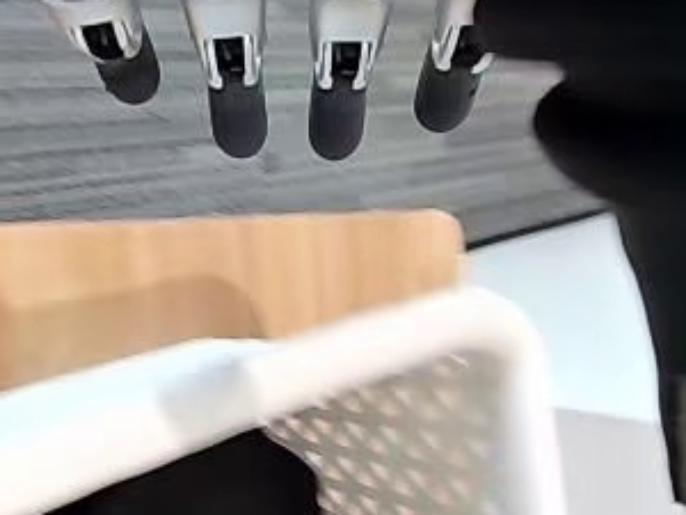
- Does pixel <56, 456> appear closer to the camera than pixel <529, 500> in this picture? Reply YES or NO.
- YES.
- Between pixel <56, 456> and pixel <346, 266>, what's the distance? Reply in plain English.
- About 21 centimetres apart.
- Which one is more distant from the lens: pixel <314, 358> or pixel <188, 133>? Reply in plain English.
- Pixel <188, 133> lies farther out.
- How far does pixel <529, 500> sit from pixel <314, 358>? Reply in plain English.
- About 8 centimetres apart.
